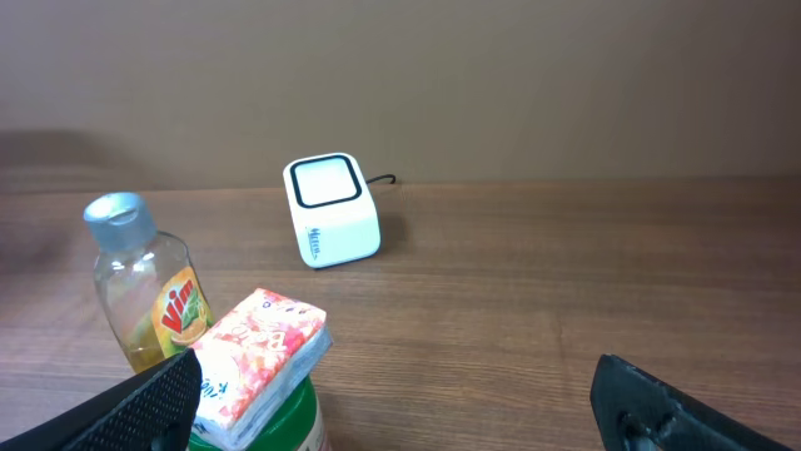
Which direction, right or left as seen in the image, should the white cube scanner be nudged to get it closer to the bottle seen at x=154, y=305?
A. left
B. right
A
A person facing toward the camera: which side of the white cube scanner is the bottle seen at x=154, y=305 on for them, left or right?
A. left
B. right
B
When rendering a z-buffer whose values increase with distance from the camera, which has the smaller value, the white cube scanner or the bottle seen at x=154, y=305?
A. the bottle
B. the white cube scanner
A
